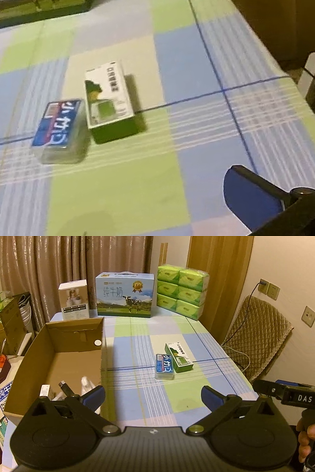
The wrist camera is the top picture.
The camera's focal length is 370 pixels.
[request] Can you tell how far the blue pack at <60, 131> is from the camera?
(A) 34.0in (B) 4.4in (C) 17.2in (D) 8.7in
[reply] C
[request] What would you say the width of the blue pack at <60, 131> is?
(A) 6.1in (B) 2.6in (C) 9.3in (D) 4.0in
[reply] B
